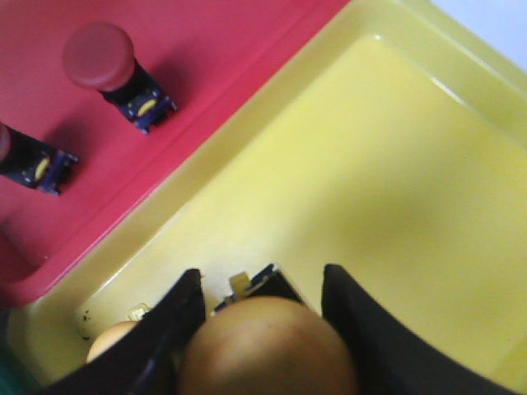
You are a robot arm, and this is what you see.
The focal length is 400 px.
the red button at <97, 57> camera depth = 8.3 inches
the red button at <97, 57> span across = 1.4 inches
the red button at <97, 57> to the yellow tray at <374, 160> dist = 6.8 inches
